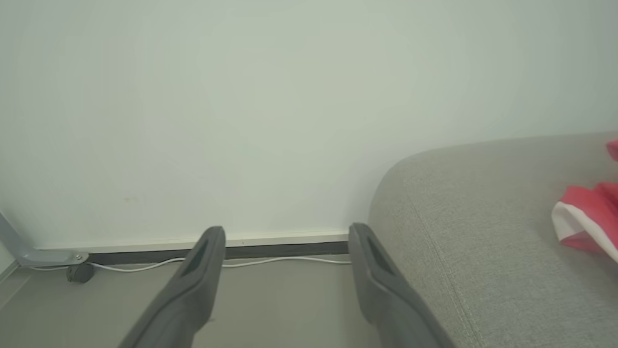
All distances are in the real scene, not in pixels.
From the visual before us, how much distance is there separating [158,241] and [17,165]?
0.382 metres

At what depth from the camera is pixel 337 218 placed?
2.511ft

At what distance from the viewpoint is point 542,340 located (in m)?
0.211

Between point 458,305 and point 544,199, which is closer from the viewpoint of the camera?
point 458,305

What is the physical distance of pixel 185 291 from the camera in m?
0.074

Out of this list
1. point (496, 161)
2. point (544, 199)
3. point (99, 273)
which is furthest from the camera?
point (99, 273)

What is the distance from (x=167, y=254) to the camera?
0.812 meters

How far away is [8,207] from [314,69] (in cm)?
87.9

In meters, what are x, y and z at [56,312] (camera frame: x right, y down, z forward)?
(-0.641, 0.349, 0.686)

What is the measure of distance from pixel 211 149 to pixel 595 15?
730 millimetres

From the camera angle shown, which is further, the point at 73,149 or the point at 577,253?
the point at 73,149

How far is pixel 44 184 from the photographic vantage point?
71.0 cm

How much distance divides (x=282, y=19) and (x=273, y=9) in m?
0.022

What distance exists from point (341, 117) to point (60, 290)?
86.4 centimetres

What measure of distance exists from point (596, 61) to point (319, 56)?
0.493 meters

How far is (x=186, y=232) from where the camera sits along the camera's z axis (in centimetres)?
78.7

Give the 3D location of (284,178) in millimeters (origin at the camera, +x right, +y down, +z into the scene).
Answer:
(-58, 10, 707)

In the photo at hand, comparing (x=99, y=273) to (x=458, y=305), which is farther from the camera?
(x=99, y=273)

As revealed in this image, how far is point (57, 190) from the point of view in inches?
28.37

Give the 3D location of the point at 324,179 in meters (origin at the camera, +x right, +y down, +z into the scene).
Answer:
(0.034, 0.014, 0.711)

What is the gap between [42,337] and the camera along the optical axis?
623mm

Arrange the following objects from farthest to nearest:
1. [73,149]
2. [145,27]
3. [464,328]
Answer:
[73,149] > [145,27] > [464,328]

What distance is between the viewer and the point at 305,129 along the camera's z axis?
2.133 feet
